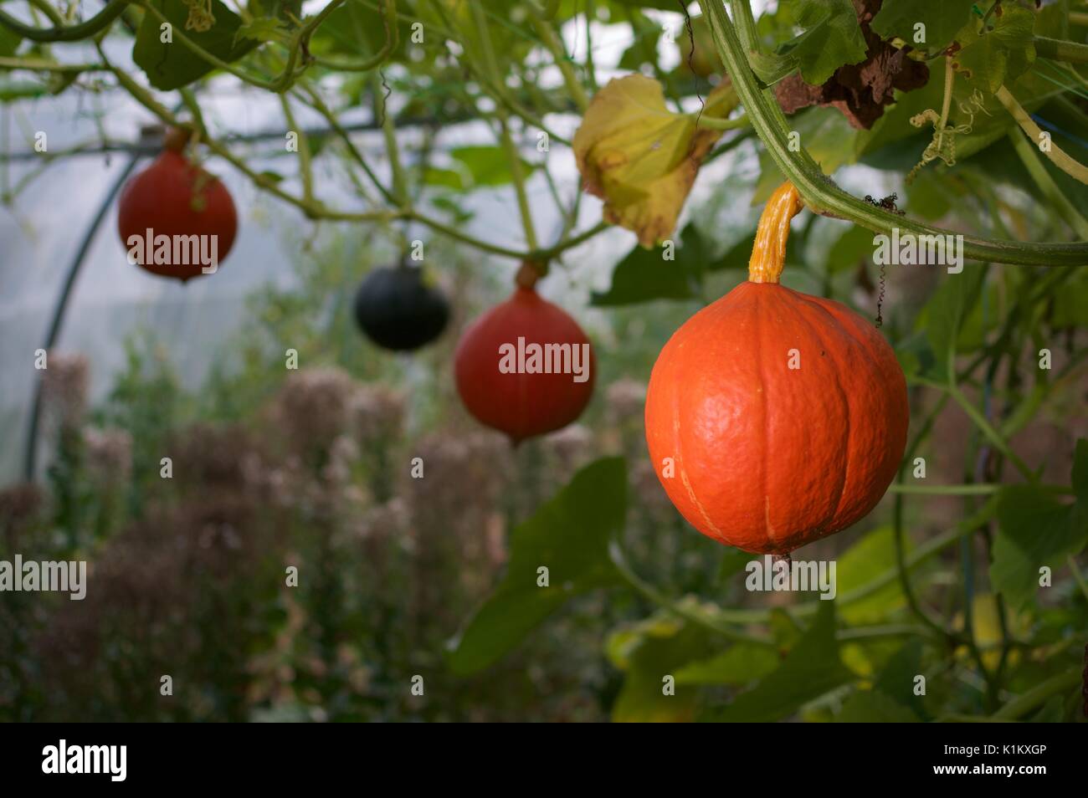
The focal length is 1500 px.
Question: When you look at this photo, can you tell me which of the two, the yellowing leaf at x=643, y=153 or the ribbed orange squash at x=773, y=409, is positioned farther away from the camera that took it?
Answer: the yellowing leaf

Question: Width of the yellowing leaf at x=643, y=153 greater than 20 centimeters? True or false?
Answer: false

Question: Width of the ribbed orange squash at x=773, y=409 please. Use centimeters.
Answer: 13.8 centimeters

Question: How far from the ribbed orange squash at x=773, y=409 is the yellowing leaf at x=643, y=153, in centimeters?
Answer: 30.0 centimeters

